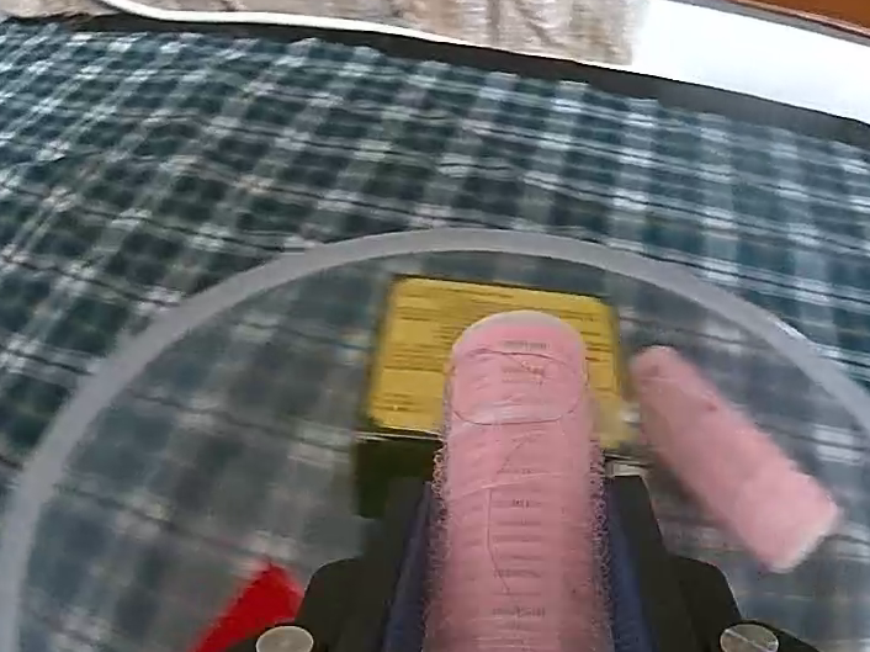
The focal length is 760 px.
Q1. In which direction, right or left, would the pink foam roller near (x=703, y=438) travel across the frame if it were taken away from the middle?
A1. Right.

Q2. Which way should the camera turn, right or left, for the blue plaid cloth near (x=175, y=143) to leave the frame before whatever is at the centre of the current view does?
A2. Right.

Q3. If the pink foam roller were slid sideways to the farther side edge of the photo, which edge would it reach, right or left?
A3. Left.

